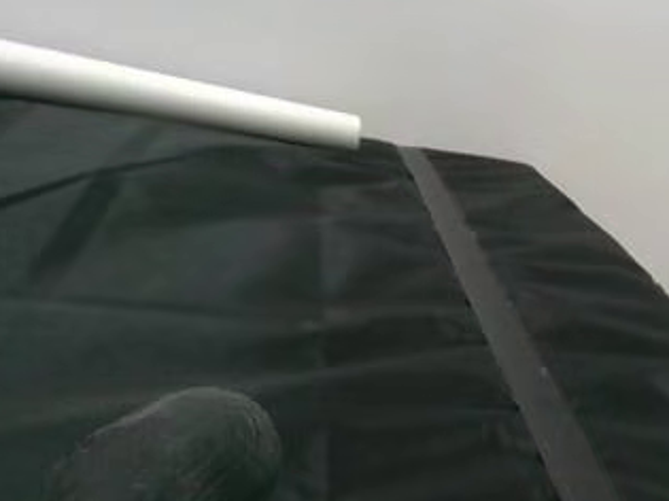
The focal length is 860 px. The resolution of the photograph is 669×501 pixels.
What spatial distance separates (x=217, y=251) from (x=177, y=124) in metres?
0.20

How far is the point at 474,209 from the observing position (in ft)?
1.67

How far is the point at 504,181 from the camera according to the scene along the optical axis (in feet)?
1.89

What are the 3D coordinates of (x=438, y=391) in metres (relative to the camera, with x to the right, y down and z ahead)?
(0.036, 0.048, 0.292)

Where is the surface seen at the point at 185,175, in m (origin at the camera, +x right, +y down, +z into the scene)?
(-0.077, -0.039, 0.474)

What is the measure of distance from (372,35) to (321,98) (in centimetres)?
5.5

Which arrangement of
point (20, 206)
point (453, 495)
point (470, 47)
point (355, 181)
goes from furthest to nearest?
point (470, 47), point (355, 181), point (20, 206), point (453, 495)

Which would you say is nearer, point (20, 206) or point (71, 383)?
point (71, 383)

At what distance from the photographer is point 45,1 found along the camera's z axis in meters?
0.59

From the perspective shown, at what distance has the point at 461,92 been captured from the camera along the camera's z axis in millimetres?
615

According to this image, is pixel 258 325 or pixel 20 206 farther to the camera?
pixel 20 206

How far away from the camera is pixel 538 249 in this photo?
1.498ft

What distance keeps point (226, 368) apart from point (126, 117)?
0.31 m

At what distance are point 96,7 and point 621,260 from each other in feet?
1.22

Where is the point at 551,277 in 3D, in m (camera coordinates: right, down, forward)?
(0.107, 0.013, 0.419)

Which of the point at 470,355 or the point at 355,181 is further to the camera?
the point at 355,181

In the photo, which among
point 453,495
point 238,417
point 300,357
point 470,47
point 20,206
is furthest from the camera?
point 470,47

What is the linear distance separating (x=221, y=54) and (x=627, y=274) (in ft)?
1.03

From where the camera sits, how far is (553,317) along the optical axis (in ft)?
1.22

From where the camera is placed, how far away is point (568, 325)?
0.36m

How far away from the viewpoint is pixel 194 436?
0.266 feet

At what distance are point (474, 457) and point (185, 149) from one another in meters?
0.31

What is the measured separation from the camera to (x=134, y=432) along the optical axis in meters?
0.08
